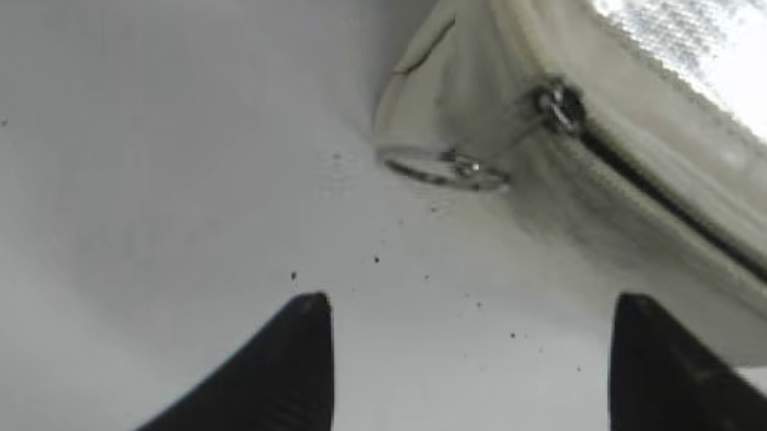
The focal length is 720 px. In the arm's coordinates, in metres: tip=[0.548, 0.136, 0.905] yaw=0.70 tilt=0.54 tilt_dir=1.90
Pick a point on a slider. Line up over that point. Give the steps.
Slider: pixel (557, 107)
Spot straight below the gripper: (380, 300)
Gap right in the picture ≈ 0.016 m
Gap up in the picture ≈ 0.044 m
Picture right, in the arm's axes = (cos(yaw), sin(yaw)) = (cos(0.70), sin(0.70)) = (0.765, 0.644)
Picture up, in the arm's axes = (-sin(yaw), cos(yaw)) = (-0.644, 0.765)
Move = gap right × picture right + gap up × picture up = 0.016 × (0.765, 0.644) + 0.044 × (-0.644, 0.765) = (-0.016, 0.044) m
Target = tip + move = (0.548, 0.136) + (-0.016, 0.044) = (0.532, 0.180) m
Length of the move = √((-0.016)² + 0.044²) = 0.047 m
Lined up before moving (within 0.02 m)? 0.047 ≥ 0.02, so no
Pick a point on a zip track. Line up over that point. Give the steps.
Zip track: pixel (721, 242)
Spot straight below the gripper: (380, 300)
Gap right in the picture ≈ 0.047 m
Gap up in the picture ≈ 0.020 m
Picture right, in the arm's axes = (cos(yaw), sin(yaw)) = (cos(0.70), sin(0.70)) = (0.765, 0.644)
Picture up, in the arm's axes = (-sin(yaw), cos(yaw)) = (-0.644, 0.765)
Move = gap right × picture right + gap up × picture up = 0.047 × (0.765, 0.644) + 0.020 × (-0.644, 0.765) = (0.023, 0.046) m
Target = tip + move = (0.548, 0.136) + (0.023, 0.046) = (0.571, 0.182) m
Length of the move = √(0.023² + 0.046²) = 0.051 m
Lined up before moving (within 0.02 m)? 0.051 ≥ 0.02, so no
